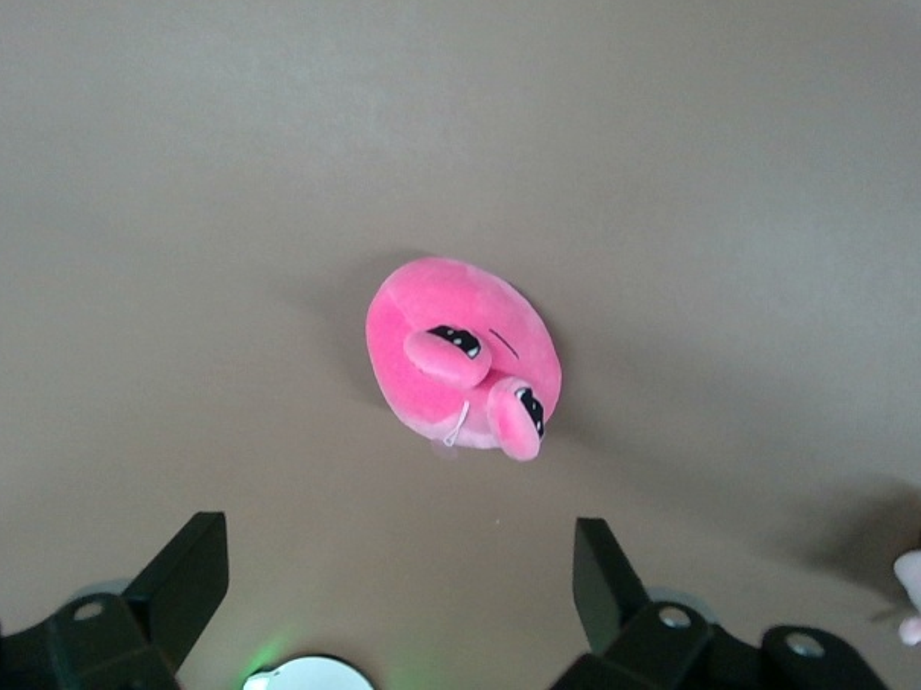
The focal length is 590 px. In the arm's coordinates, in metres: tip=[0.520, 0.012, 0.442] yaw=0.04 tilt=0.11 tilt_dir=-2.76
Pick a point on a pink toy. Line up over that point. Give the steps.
Pink toy: at (462, 354)
Going straight down, the gripper lands at: (460, 377)
Error right in the image ≈ 0.001 m
Error up in the image ≈ 0.015 m
Image right, in the arm's axes = (cos(yaw), sin(yaw)) = (cos(0.04), sin(0.04)) = (0.999, 0.040)
Image up, in the arm's axes = (-sin(yaw), cos(yaw)) = (-0.040, 0.999)
Move = error right × image right + error up × image up = 0.001 × (0.999, 0.040) + 0.015 × (-0.040, 0.999) = (0.000, 0.015) m
New position = tip + move = (0.520, 0.012) + (0.000, 0.015) = (0.520, 0.027) m
Distance to move = √(0.000² + 0.015²) = 0.015 m
Lined up to begin with (within 0.02 m)? 0.015 < 0.02, so yes
